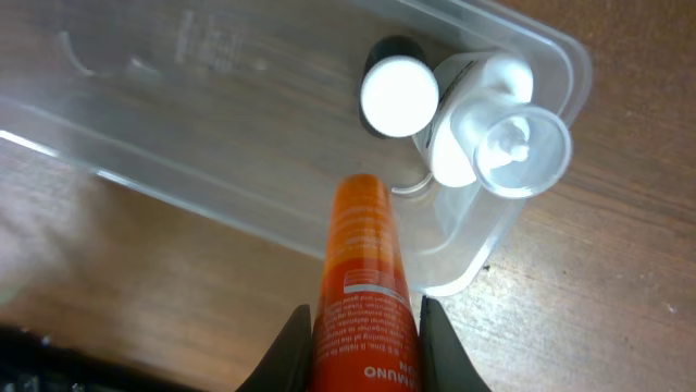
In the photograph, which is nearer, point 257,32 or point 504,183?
point 504,183

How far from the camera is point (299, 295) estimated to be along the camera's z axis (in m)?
0.31

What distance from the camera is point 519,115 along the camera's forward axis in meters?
0.11

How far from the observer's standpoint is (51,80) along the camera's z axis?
262mm

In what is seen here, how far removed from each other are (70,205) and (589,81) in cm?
41.3

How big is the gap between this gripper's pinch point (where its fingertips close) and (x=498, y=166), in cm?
6.9

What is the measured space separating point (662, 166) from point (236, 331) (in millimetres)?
371

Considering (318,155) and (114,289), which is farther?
(114,289)

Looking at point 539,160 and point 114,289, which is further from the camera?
point 114,289

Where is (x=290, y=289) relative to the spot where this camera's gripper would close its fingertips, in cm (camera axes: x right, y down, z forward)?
(-4.7, 4.8, 21.6)

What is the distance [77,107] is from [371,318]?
29.9cm

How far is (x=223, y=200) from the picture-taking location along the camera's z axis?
0.937 ft

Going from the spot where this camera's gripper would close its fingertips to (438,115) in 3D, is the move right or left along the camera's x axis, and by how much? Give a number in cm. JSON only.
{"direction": "right", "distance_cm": 4.1}

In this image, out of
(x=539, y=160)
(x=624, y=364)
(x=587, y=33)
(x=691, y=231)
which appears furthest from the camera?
(x=624, y=364)

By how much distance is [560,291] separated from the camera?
0.29 m

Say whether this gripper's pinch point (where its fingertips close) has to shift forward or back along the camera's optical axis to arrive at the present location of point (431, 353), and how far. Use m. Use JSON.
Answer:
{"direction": "back", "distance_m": 0.027}

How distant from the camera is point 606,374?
0.32 metres

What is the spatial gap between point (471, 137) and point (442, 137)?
0.03 meters

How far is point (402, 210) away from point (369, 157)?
0.05 meters

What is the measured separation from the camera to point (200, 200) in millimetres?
287

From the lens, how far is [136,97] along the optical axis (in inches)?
10.28

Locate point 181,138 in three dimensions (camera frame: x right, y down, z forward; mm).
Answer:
(-126, -43, 270)

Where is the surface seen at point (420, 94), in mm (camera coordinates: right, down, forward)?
(28, -38, 132)

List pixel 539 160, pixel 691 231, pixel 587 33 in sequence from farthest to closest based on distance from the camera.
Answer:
pixel 691 231, pixel 587 33, pixel 539 160

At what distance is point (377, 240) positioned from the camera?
104 mm

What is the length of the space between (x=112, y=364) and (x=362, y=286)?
0.40m

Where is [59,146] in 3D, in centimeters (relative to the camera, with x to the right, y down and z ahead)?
(-23.0, -3.9, 28.1)
